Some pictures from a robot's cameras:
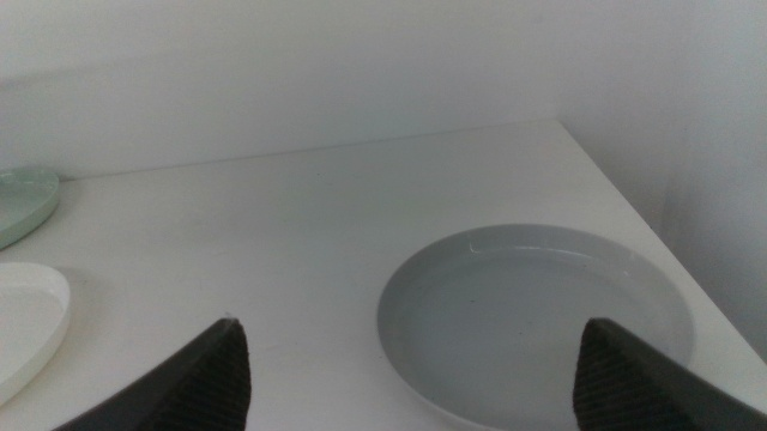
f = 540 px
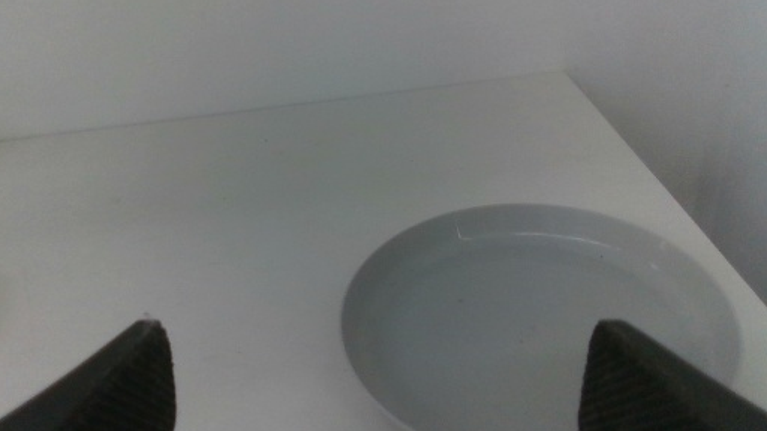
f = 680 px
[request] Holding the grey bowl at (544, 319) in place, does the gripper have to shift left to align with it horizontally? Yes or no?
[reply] No.
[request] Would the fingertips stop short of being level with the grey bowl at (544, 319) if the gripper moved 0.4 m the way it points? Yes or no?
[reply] No.
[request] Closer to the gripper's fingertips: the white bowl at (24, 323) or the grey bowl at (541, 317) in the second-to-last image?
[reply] The grey bowl.
